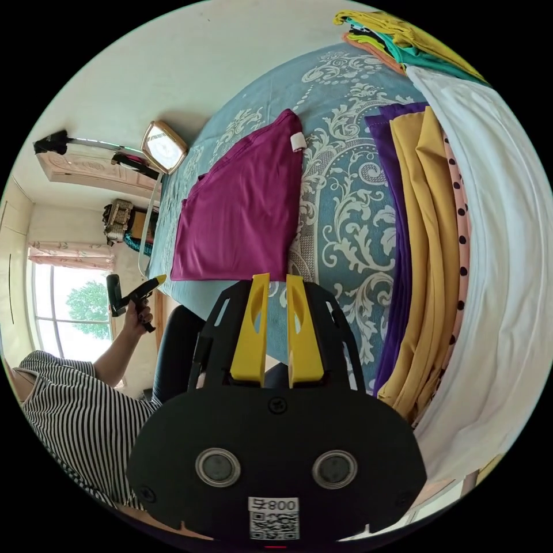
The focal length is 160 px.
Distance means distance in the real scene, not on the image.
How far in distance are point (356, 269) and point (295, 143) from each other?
0.245 m

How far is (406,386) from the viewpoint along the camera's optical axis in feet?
0.298

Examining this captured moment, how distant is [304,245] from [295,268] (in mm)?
34

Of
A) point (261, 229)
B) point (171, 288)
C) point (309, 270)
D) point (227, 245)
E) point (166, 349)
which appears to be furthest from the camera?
point (171, 288)

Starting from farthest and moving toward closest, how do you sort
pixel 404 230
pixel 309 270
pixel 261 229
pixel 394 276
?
pixel 261 229 → pixel 309 270 → pixel 394 276 → pixel 404 230

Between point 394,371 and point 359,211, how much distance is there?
0.177 m

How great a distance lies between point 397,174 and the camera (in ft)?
0.404

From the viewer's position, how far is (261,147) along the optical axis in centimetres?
28.0

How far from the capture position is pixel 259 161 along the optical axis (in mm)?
280

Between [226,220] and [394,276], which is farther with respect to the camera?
[226,220]

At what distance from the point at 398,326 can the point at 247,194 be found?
335 mm

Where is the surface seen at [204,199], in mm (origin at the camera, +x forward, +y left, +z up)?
(456, 245, 268)

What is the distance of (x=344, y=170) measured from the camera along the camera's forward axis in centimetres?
18.4

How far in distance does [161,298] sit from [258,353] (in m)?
3.875

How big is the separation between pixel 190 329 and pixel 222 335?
0.527 metres

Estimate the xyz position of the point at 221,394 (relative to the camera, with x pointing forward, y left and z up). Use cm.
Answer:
(4.6, 2.0, -4.0)

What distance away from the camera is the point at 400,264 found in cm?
13.3

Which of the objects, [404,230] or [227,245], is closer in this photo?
[404,230]

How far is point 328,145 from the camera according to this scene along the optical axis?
198 mm

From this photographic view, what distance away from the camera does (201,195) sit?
47.7cm

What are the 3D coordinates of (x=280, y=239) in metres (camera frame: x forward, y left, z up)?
(0.235, -0.001, 0.061)

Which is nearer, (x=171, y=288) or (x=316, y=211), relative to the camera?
(x=316, y=211)

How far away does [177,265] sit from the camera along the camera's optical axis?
52.8cm
